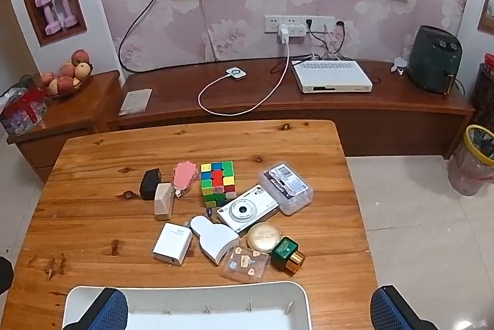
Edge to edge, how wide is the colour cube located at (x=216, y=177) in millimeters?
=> 53 millimeters
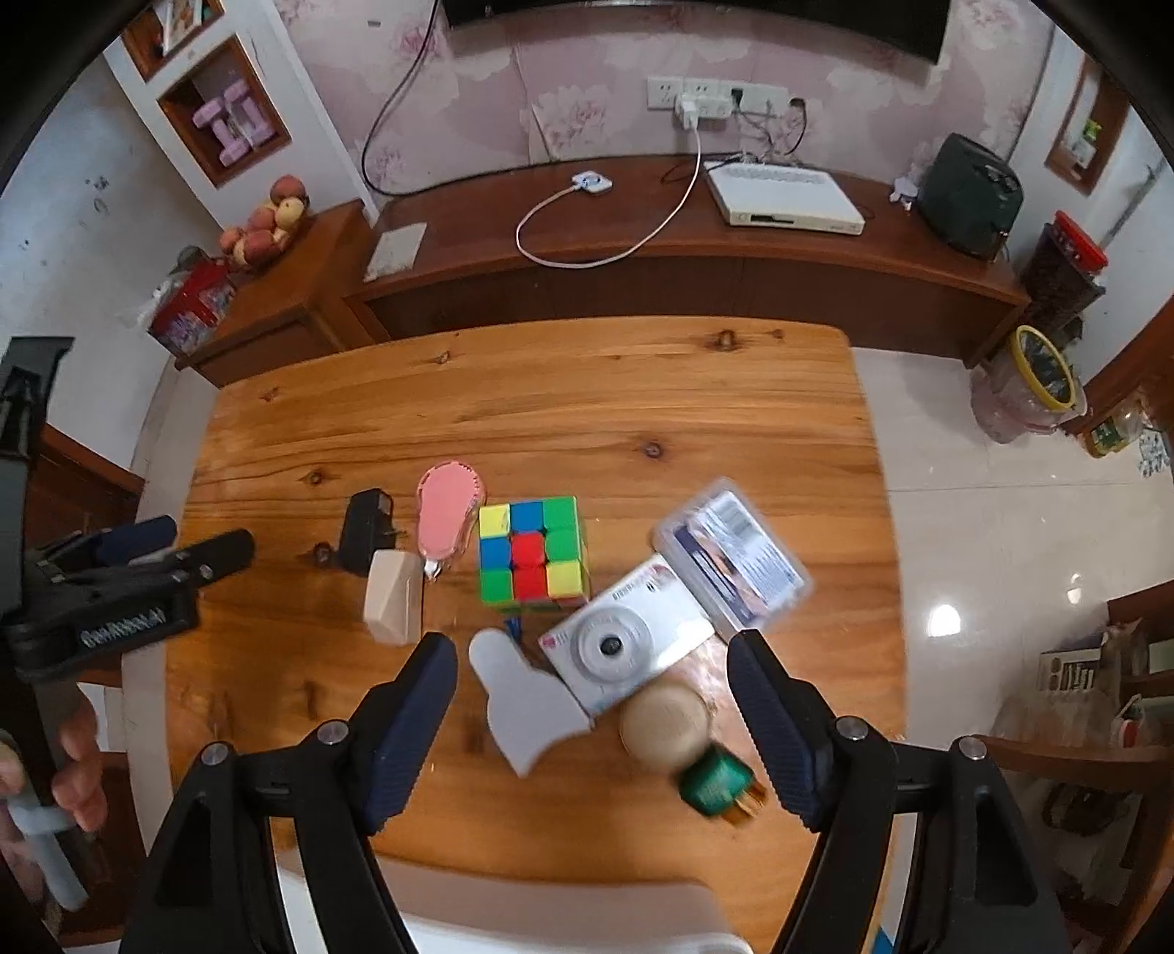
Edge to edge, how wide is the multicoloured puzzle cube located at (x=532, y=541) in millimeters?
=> 55 millimeters
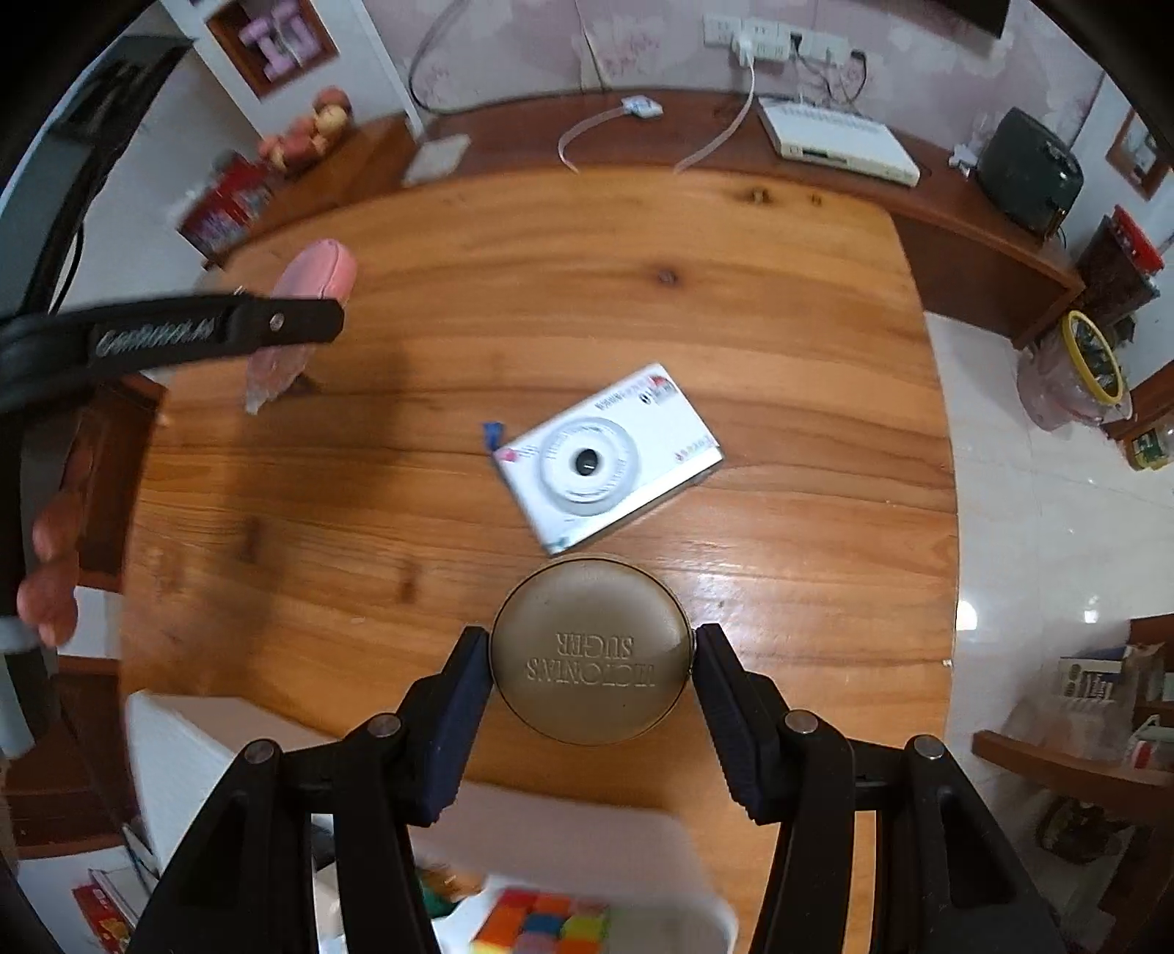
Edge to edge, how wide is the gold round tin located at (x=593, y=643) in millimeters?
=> 49 millimeters
